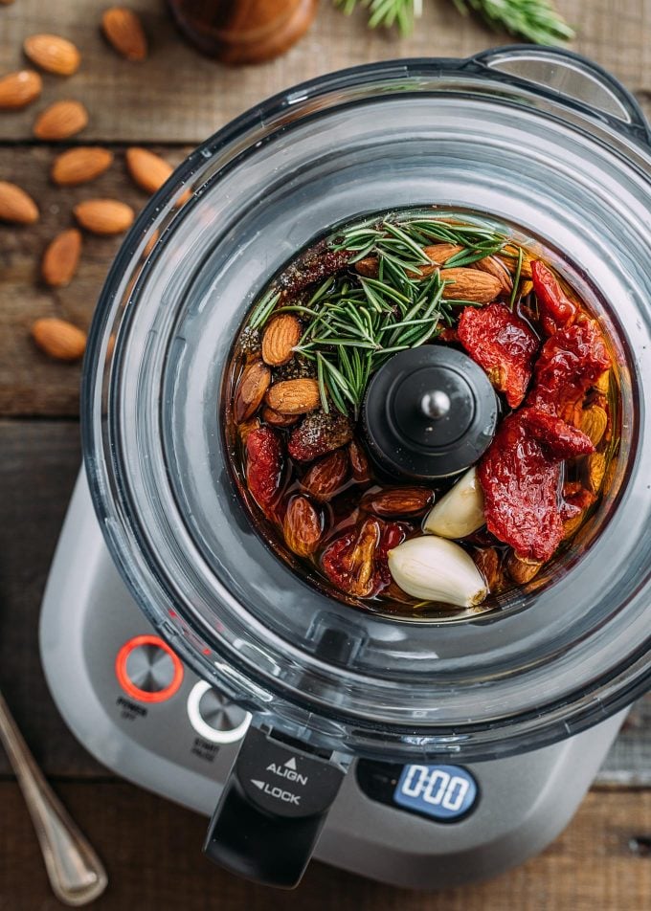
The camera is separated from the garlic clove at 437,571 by 415 mm.
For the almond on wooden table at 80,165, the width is 14 mm.
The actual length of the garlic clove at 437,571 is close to 32 mm.
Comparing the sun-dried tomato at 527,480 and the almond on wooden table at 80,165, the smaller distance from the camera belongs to the sun-dried tomato.
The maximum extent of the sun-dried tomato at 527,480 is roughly 43 mm.
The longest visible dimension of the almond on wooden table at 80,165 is 25 mm.
